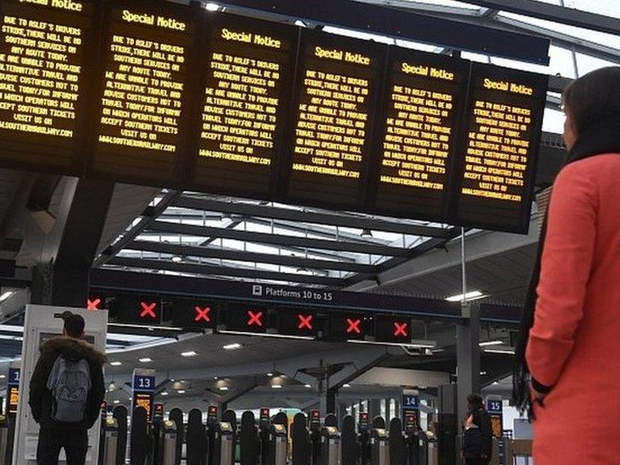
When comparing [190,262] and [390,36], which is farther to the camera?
[190,262]

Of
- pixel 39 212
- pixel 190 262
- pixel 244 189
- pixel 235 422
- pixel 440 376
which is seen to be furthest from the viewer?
pixel 440 376

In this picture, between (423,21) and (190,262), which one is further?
(190,262)

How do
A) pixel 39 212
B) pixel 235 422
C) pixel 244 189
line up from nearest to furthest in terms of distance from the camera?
pixel 244 189
pixel 39 212
pixel 235 422

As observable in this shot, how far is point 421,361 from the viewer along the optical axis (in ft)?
123

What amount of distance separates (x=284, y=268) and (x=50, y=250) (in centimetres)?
1883

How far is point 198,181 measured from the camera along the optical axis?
25.7 ft

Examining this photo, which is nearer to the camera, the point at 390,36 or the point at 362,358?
the point at 390,36

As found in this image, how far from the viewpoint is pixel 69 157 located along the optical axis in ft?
24.7

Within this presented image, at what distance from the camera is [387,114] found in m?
8.51

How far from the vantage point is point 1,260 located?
44.4ft

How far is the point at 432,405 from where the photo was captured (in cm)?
5084

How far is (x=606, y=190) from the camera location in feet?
7.67

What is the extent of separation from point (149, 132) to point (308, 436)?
11.9m

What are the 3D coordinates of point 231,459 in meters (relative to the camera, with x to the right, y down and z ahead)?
(-1.47, 4.26, 17.77)

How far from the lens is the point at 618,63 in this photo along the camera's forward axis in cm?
1536

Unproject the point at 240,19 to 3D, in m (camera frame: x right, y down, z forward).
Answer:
(-0.58, -1.80, 8.01)

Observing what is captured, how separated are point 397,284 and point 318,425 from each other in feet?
32.7

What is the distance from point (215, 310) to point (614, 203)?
14781mm

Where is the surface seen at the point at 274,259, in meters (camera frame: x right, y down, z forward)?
(-1.02, 0.77, 26.99)

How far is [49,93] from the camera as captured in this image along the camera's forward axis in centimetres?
749

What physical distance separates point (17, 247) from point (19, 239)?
697 millimetres

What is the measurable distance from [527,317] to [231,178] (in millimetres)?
5730
